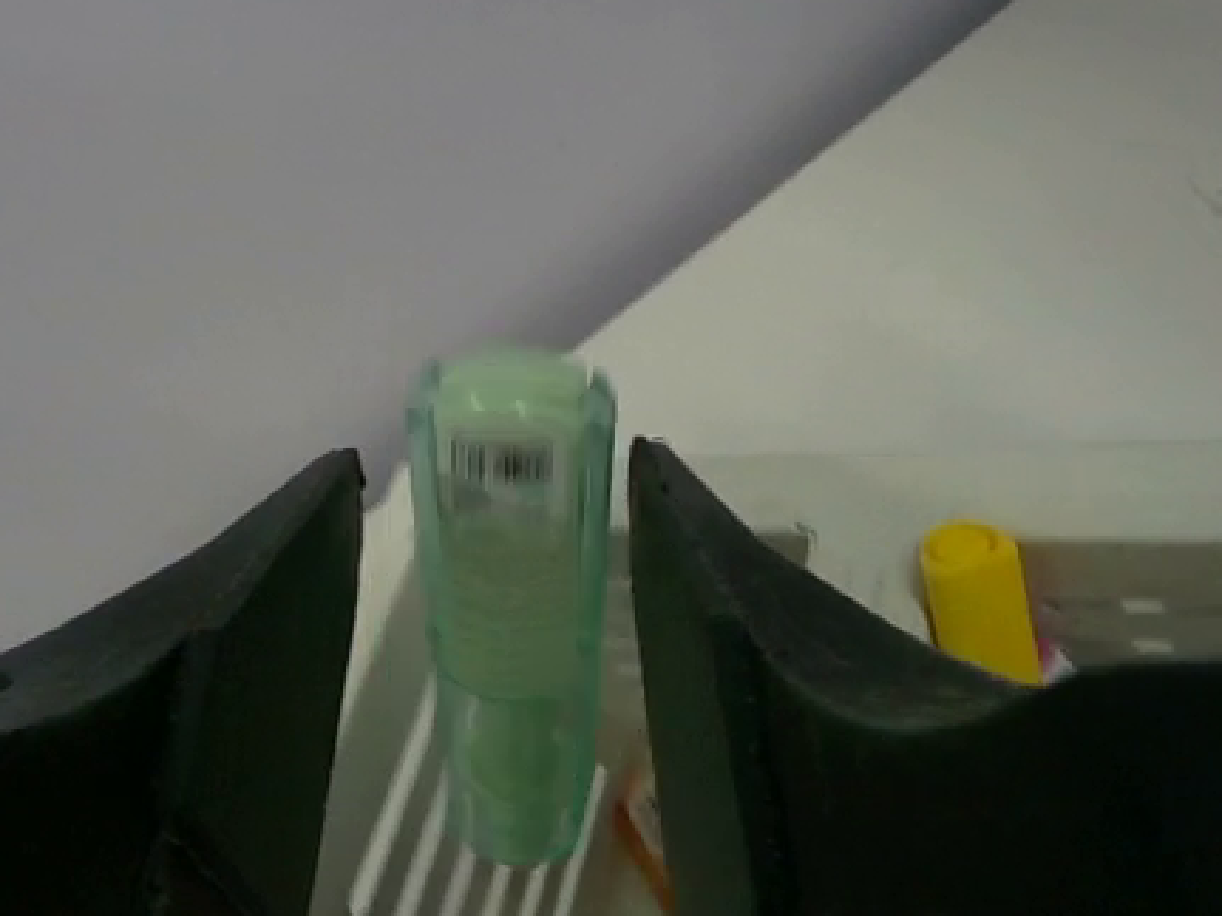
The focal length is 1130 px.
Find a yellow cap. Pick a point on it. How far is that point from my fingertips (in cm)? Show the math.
Where the fingertips would meet: pixel (493, 474), depth ≈ 14.9 cm
Yellow cap: pixel (973, 596), depth ≈ 14.6 cm
Ahead = object depth - fingertip depth = 14.6 - 14.9 = -0.3 cm
Right of the fingertips ≈ 6.3 cm
Down from the fingertips ≈ 1.6 cm
Total distance = sqrt(ahead^2 + right^2 + down^2) = sqrt((-0.3)^2 + 6.3^2 + 1.6^2) = 6.5 cm
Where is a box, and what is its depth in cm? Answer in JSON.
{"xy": [443, 866], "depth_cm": 19.5}
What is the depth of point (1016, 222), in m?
0.352
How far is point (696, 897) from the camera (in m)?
0.088
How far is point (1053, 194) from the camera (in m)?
0.353
